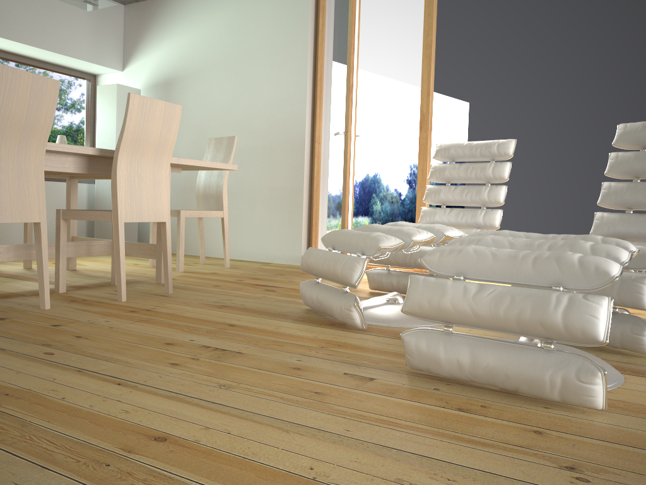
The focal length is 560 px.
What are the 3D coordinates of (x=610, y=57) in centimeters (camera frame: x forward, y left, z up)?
(364, -187, 110)

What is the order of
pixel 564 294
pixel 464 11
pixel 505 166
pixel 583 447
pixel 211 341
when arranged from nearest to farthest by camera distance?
pixel 583 447 → pixel 564 294 → pixel 211 341 → pixel 505 166 → pixel 464 11

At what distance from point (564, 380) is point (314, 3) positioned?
397 cm

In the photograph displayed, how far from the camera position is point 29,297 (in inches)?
110

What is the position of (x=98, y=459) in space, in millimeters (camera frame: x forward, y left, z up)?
(1080, 434, -451)

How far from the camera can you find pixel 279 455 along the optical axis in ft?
3.69

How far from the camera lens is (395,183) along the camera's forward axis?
2631 cm

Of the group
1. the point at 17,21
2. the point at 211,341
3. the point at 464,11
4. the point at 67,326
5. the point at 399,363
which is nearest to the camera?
the point at 399,363

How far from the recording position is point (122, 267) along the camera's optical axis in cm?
275

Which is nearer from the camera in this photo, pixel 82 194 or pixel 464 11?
pixel 464 11

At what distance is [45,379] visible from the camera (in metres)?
1.54

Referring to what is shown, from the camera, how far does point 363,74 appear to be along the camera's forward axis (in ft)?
79.5

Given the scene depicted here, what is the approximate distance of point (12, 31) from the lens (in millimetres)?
4651

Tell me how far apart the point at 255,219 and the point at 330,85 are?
134 cm

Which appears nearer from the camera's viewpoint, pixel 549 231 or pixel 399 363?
pixel 399 363

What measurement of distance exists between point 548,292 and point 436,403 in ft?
1.35

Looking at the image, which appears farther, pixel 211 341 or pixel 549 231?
pixel 549 231

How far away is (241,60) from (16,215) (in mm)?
2972

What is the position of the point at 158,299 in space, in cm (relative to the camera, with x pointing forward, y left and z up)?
(285, 84, -37)

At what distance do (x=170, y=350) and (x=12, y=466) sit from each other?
2.76ft

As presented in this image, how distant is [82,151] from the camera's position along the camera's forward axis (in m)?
2.76

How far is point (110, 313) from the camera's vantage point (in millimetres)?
2452

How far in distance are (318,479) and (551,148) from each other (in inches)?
132
